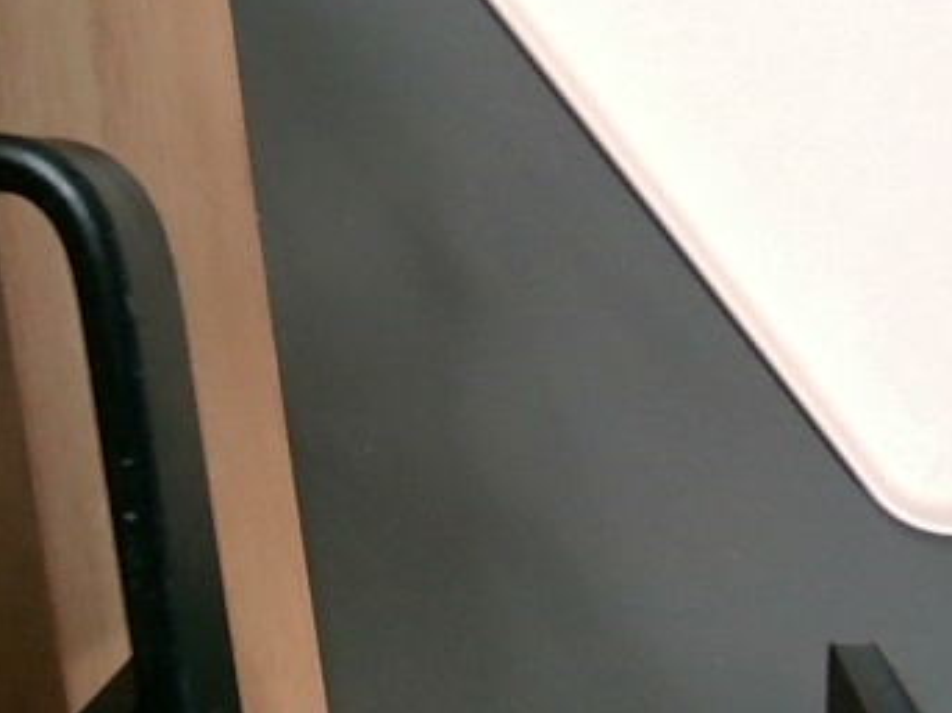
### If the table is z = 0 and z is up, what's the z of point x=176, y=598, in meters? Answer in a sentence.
Its height is 0.283 m.

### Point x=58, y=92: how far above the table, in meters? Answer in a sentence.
Its height is 0.217 m.

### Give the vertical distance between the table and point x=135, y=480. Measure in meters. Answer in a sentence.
Its height is 0.282 m.

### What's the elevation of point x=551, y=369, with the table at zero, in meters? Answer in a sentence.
It's 0.000 m up.

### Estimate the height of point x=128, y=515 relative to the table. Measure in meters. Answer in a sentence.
Its height is 0.283 m.

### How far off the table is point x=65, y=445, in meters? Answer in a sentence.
It's 0.243 m up.

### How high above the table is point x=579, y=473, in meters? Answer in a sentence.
It's 0.000 m up.

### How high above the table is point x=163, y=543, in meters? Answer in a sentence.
It's 0.282 m up.

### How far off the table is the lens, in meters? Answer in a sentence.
It's 0.390 m up.

